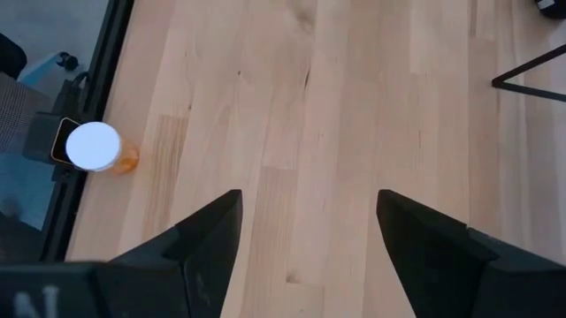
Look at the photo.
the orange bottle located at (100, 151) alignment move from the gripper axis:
17.9 centimeters to the left, then 3.2 centimeters down
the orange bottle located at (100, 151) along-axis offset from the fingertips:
15.0 centimeters
